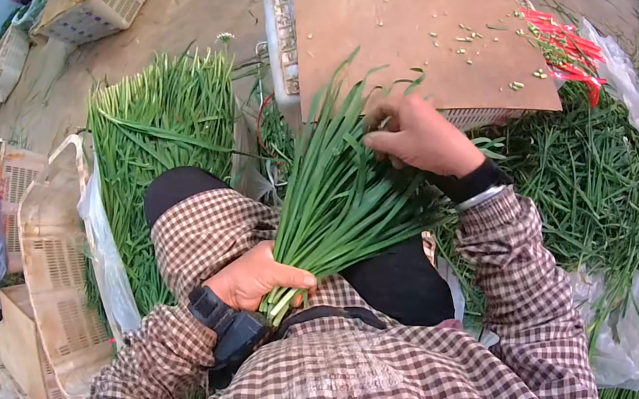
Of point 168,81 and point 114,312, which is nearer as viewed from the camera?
point 114,312

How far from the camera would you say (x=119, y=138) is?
20.19 inches

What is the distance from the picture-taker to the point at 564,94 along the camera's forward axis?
0.557 meters

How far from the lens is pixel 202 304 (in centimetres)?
29.8

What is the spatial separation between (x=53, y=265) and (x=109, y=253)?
0.585m

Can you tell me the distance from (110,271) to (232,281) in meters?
0.345

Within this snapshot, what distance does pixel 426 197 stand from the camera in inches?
13.61

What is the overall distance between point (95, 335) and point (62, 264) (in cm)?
28.4

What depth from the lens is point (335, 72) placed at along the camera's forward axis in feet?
1.478

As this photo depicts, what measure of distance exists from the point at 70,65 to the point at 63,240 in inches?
42.36

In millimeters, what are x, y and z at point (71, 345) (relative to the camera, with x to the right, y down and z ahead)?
(-853, 449, 669)

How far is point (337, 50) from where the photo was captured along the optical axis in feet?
1.522

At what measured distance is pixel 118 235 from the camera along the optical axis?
1.778 feet

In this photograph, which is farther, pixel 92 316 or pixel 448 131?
pixel 92 316

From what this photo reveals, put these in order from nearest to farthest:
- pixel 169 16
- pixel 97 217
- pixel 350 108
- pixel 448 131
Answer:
pixel 448 131 < pixel 350 108 < pixel 97 217 < pixel 169 16

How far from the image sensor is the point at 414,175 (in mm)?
340

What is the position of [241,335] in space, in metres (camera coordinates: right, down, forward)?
(-0.086, 0.146, 0.296)

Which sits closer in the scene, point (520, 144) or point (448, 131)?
point (448, 131)

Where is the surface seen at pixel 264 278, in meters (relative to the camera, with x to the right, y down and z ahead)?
(-0.059, 0.085, 0.313)

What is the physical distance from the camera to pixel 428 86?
17.01 inches

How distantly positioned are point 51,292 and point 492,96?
1306mm

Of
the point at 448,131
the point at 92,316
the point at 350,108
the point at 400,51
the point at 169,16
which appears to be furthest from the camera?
the point at 169,16

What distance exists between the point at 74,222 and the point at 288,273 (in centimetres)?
103.0
